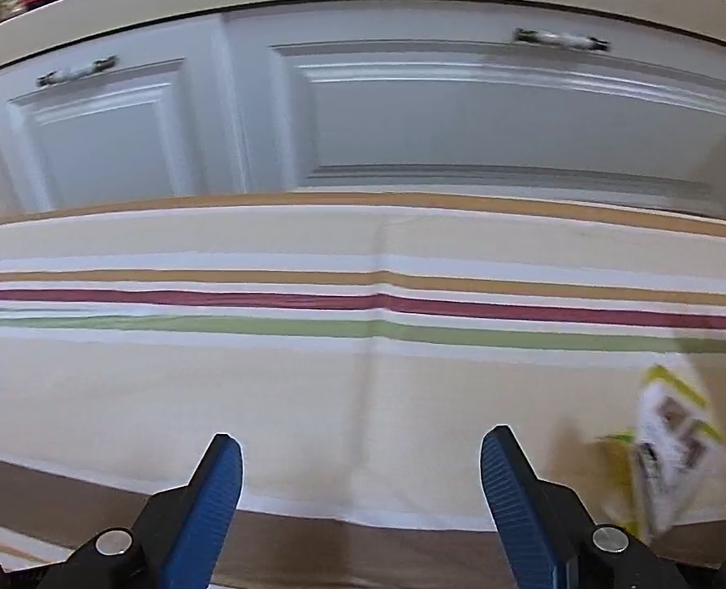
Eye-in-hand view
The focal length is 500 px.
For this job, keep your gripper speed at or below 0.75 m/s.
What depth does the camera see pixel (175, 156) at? Approximately 59.2cm
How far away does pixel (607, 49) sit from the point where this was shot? Approximately 47.6cm
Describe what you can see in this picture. Your two gripper fingers are over a striped cloth, with a white and yellow-green packet at the right and pale panelled cabinet fronts behind.
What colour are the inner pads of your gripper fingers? Blue
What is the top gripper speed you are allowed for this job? The top gripper speed allowed is 0.75 m/s.
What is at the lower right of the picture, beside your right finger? It looks like a blurry wrapper or packet in white and yellow-green.
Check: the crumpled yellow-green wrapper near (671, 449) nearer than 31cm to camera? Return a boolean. True
